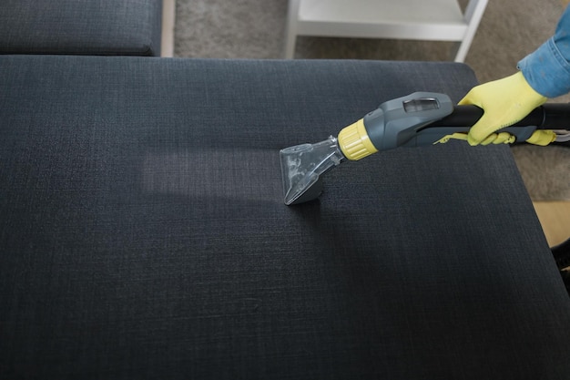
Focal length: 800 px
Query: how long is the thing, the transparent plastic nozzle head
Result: approx. 0.13 m
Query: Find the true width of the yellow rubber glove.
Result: approx. 0.10 m
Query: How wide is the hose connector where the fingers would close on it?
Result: approx. 0.05 m
